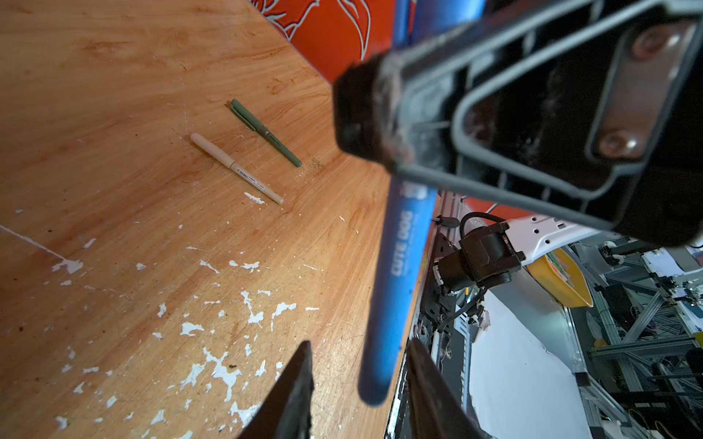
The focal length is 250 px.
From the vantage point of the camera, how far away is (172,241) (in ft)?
0.85

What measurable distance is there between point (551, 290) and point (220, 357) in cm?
88.1

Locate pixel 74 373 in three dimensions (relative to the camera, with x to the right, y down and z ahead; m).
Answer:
(-0.210, 0.113, 0.183)

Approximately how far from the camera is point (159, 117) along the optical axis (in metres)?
0.32

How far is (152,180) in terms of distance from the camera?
275 millimetres

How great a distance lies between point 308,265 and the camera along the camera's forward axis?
1.097 feet

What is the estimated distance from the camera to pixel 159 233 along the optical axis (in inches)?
10.06

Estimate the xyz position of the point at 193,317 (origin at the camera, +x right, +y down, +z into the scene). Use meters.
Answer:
(-0.158, 0.096, 0.238)

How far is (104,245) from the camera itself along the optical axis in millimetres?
226

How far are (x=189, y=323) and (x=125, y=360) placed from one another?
0.155 ft

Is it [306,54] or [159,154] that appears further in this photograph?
[306,54]

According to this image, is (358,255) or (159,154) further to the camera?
(358,255)

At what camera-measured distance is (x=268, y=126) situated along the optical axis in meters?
0.42

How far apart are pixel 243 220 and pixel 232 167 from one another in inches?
2.86

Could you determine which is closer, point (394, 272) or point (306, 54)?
point (394, 272)

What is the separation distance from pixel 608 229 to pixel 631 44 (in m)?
0.05

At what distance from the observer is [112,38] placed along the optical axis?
0.33 meters
